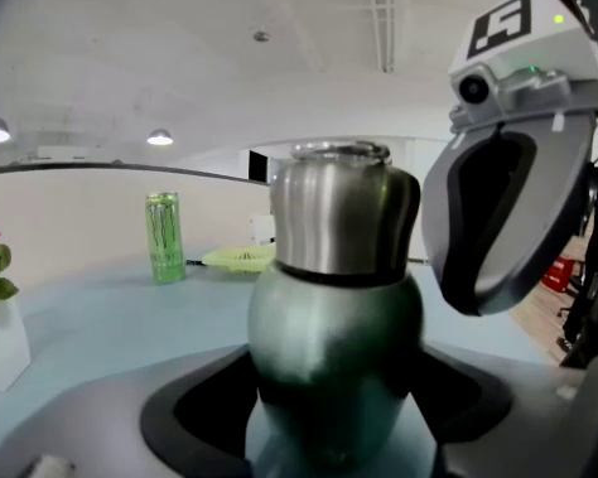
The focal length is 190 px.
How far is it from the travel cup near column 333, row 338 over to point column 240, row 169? About 4.744 m.
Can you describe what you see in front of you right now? I'm looking across a pale blue tabletop in a bright indoor space with a white ceiling and hanging lights. A green bottle with a shiny metallic top is right in front of me, between the gripper's jaws. Behind it are a tall green can and a yellow-green slotted item, with part of a white planter at the left edge and another robotic gripper at the upper right.
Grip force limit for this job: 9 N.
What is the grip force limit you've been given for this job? 9 N
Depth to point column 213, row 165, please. About 4.558 m.
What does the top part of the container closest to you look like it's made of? It looks like shiny, brushed metal.
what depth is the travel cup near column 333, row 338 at About 0.061 m.
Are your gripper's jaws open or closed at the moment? They are open, spread apart with the bottle between them.
